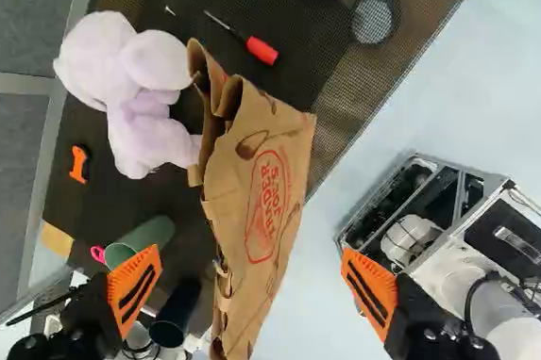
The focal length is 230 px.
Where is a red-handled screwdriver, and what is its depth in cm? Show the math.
Pixel: (258, 48)
Edge pixels: (204, 12), (275, 59)
Size in the image = √((275 − 204)² + (59 − 12)²) = 85 px
Real size ≈ 17.1 cm
Depth = focal length × real size / size in the image = 230 × 17.1 / 85 = 46.3 cm
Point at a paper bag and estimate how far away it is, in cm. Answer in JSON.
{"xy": [254, 159], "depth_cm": 30.8}
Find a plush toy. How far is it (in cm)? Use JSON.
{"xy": [127, 74], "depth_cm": 33.9}
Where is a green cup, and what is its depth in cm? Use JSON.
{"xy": [158, 230], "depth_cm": 55.0}
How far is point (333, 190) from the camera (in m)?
1.177
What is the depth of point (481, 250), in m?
0.621
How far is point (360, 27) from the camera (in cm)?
40.9
